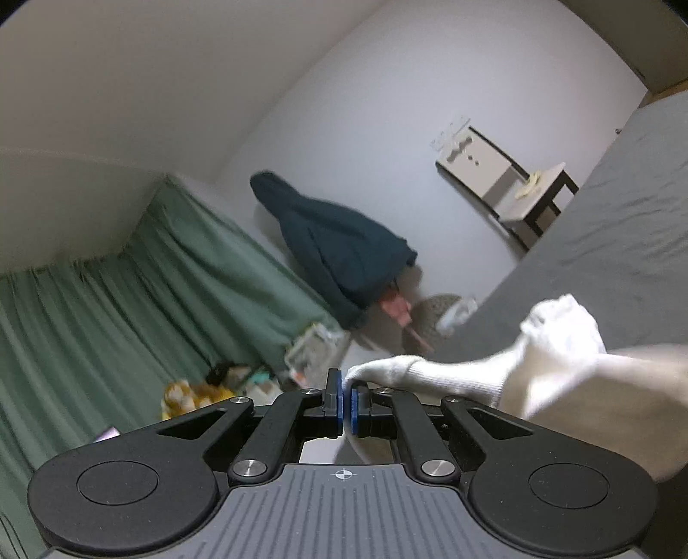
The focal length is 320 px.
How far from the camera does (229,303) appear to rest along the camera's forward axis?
154.6 cm

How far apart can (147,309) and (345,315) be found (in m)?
1.047

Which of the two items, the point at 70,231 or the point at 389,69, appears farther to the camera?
the point at 389,69

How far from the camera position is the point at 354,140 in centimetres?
174.5

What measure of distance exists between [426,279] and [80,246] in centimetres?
190.9

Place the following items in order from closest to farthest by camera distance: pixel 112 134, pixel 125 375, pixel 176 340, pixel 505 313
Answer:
1. pixel 505 313
2. pixel 112 134
3. pixel 125 375
4. pixel 176 340

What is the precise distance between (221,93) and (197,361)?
4.558ft

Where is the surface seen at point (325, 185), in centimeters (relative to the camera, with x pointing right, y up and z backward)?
(-11.6, 69.4, -181.6)

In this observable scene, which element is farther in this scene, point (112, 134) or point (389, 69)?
point (389, 69)

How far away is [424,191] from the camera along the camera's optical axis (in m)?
1.758

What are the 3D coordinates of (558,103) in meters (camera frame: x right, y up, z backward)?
(1.379, 1.302, -1.460)

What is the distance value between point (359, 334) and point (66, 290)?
151.7 centimetres

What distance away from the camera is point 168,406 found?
105.1cm

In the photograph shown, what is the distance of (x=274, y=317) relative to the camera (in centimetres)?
155.9

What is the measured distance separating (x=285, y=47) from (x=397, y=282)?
1477 millimetres

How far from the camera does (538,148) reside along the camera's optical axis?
1567 millimetres

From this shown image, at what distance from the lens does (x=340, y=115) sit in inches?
67.63

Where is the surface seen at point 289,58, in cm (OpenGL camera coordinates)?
(-32.1, 139.8, -143.9)

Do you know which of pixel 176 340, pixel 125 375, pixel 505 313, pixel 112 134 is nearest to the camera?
pixel 505 313

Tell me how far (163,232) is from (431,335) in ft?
5.146

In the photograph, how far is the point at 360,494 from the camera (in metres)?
0.055

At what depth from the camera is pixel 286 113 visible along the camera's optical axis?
5.746 ft
